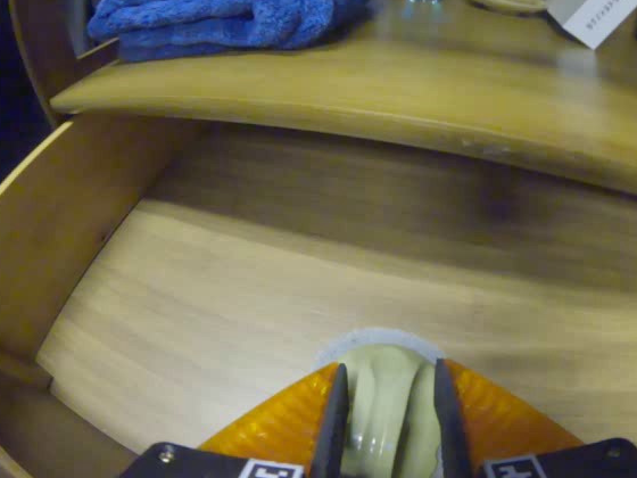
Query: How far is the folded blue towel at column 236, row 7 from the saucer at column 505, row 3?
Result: 24.3 cm
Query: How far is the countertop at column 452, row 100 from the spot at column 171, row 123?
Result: 25.7 cm
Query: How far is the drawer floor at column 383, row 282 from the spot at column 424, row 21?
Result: 22.1 cm
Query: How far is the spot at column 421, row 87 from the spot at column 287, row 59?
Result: 7.8 cm
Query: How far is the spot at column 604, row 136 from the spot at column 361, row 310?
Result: 16.8 cm
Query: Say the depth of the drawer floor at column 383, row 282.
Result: 22.5 cm
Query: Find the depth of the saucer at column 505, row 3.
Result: 23.5 cm
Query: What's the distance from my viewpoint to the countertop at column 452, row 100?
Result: 13.6 cm
